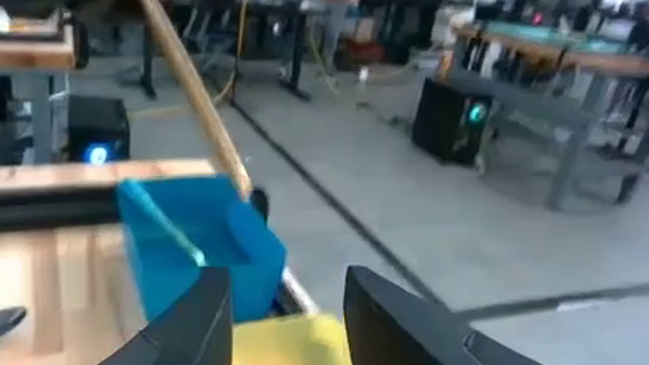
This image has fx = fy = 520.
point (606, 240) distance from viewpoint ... 282.6 centimeters
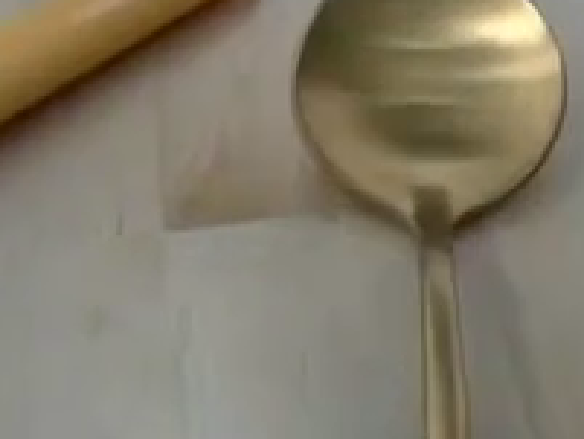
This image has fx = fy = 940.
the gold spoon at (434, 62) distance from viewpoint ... 12.3 centimeters
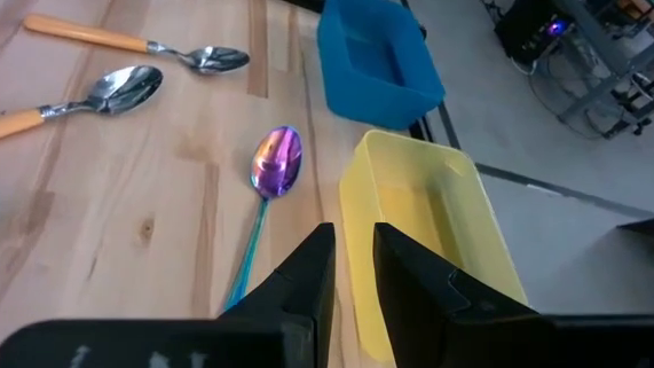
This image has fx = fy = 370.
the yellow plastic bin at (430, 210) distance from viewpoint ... 39.9 centimeters
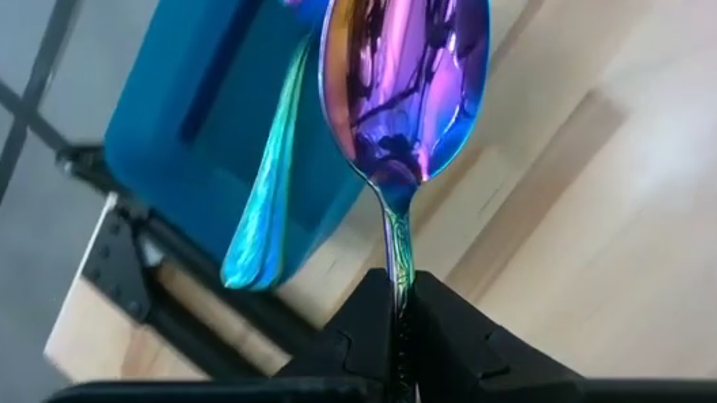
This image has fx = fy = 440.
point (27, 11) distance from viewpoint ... 140.2 centimeters
